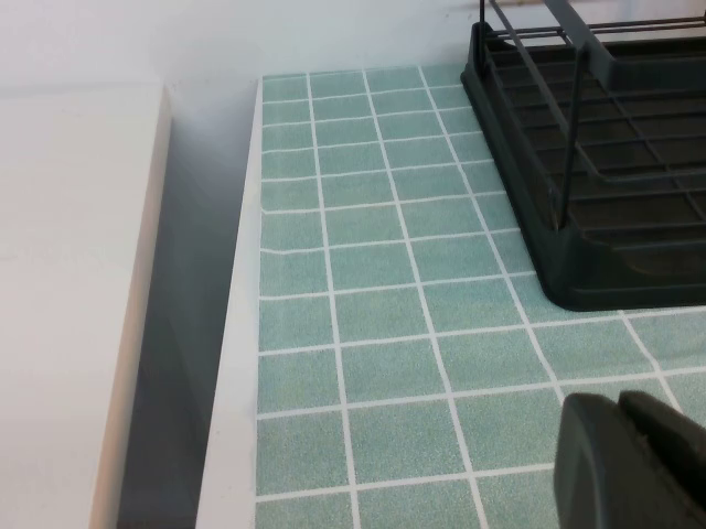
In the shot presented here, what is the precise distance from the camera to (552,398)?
30.0 centimetres

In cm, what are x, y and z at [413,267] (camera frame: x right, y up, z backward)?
(3.2, 0.2, -37.5)

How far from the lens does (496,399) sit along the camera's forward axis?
30.1cm

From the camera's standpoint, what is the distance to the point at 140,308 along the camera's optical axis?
1.250ft

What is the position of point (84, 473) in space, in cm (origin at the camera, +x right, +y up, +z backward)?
(-11.4, -8.5, -28.5)

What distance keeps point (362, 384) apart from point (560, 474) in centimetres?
19.9

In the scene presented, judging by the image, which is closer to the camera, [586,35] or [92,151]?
[586,35]

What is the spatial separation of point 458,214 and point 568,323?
107mm

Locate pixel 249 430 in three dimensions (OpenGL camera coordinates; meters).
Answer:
(-0.046, -0.070, -0.294)

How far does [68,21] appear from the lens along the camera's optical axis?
539 millimetres

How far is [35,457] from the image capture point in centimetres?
29.1

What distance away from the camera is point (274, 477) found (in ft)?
0.903

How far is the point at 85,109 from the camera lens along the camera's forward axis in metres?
0.548

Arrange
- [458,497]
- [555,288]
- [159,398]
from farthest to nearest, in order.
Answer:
1. [159,398]
2. [555,288]
3. [458,497]

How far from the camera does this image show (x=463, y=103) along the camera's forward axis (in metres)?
0.523

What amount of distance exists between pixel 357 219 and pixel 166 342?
0.407 meters

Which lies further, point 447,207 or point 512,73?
point 512,73

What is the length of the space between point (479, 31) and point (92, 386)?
1.270 ft

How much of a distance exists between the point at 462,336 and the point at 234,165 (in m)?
0.362

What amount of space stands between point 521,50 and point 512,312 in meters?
0.171

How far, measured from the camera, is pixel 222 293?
711 mm

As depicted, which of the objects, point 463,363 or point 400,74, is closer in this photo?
point 463,363

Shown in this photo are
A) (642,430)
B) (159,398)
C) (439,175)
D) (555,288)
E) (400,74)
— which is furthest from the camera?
(159,398)
